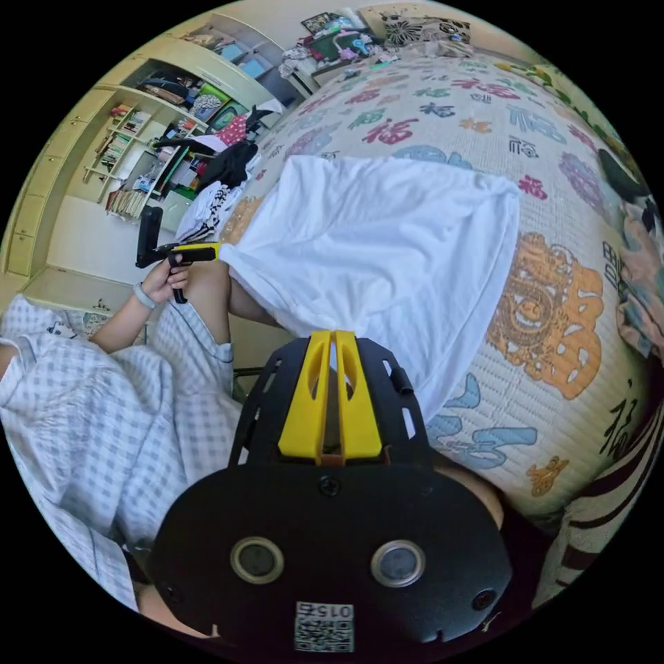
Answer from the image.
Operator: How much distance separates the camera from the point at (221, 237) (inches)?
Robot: I'd estimate 20 in.
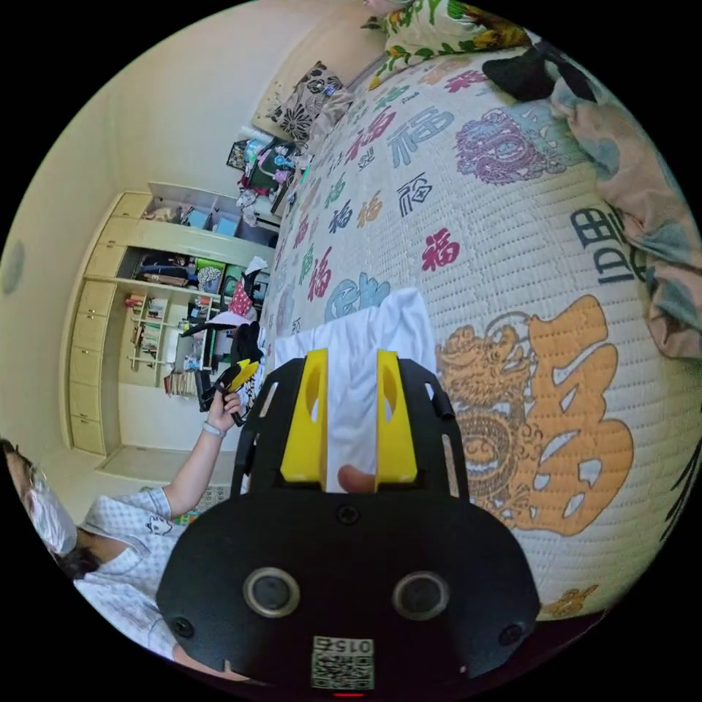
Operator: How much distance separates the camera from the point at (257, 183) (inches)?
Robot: I'd estimate 59 in.
